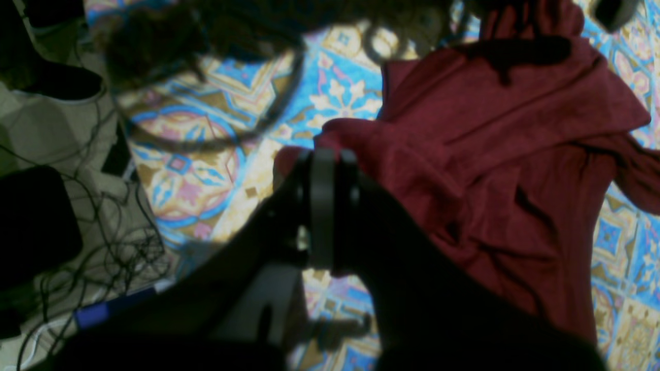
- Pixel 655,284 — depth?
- 0.261 meters, roughly.
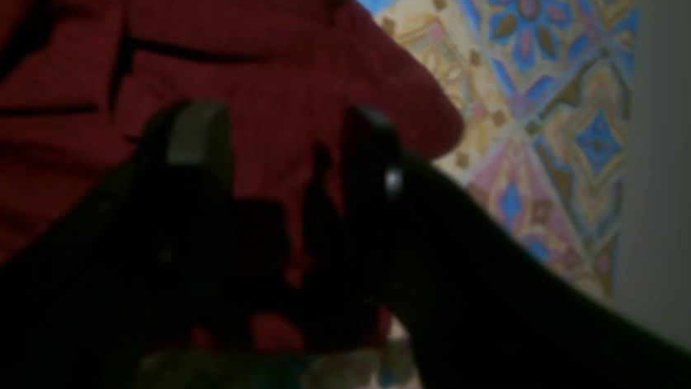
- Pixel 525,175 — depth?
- 0.246 meters, roughly.
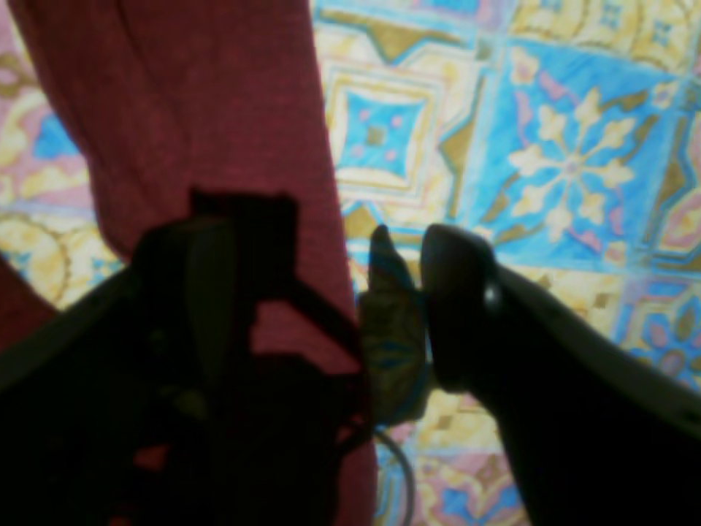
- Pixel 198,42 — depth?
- 0.127 meters, roughly.
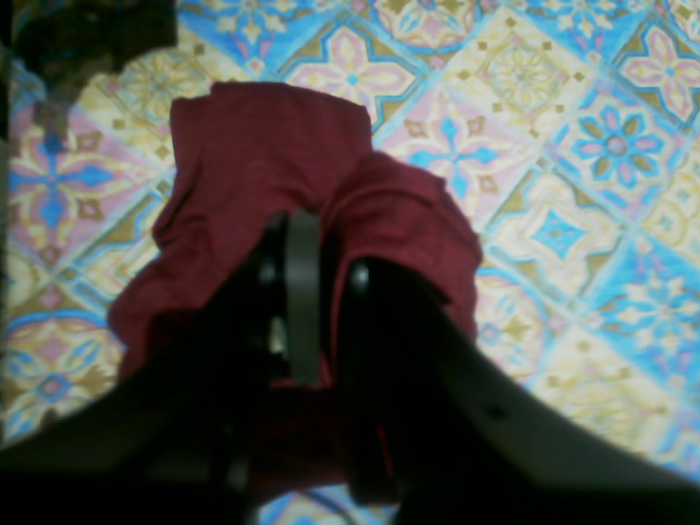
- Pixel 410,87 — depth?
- 0.280 meters, roughly.
